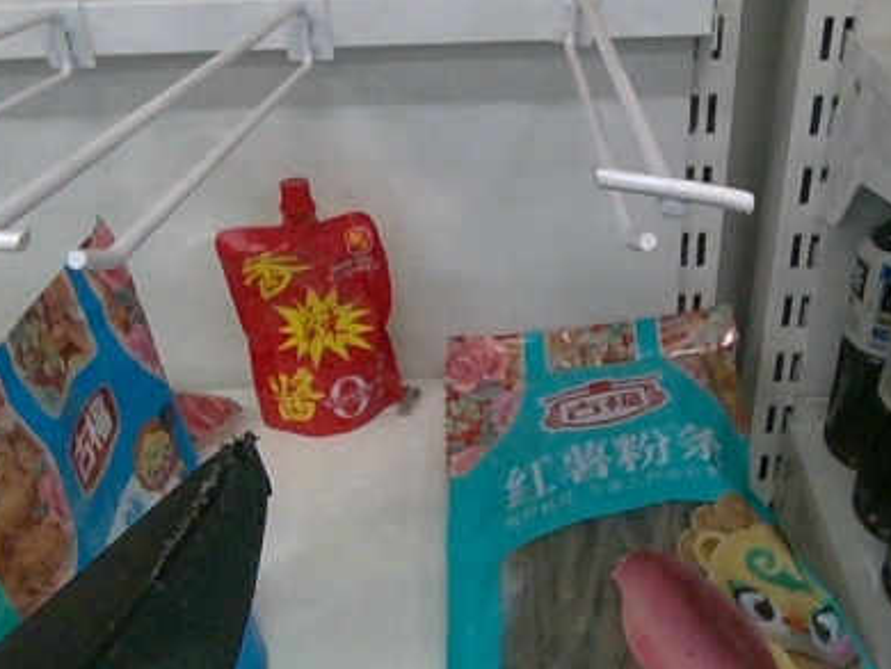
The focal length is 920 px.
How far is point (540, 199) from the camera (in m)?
0.60
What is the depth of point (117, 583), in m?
0.07
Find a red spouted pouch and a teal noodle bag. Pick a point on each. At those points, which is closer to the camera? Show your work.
Red spouted pouch: at (309, 279), depth ~ 55.8 cm
Teal noodle bag: at (649, 645), depth ~ 40.6 cm
Compare the depths: 40.6 < 55.8
Closer: teal noodle bag
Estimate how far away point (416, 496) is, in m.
0.56
